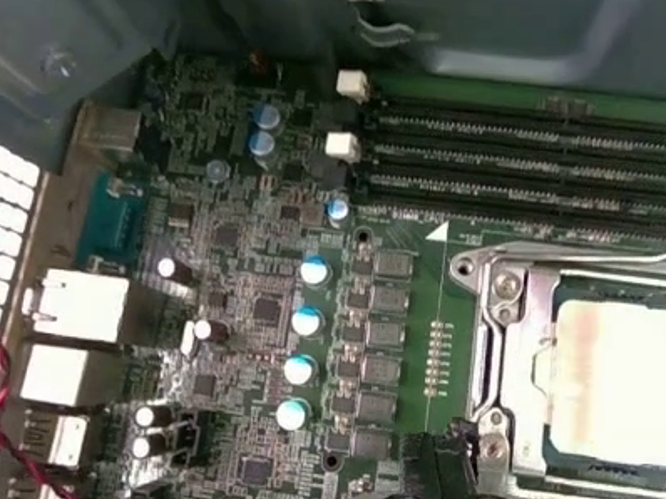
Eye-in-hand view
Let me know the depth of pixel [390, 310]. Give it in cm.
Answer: I'd say 19.8 cm.
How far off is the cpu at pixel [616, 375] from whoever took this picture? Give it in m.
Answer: About 0.184 m from the camera.
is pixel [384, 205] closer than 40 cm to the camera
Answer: Yes
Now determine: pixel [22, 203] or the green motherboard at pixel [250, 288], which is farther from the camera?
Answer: The farther one is the green motherboard at pixel [250, 288].
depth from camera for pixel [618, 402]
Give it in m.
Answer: Depth: 0.183 m.
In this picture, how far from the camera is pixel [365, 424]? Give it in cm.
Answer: About 19.7 cm.
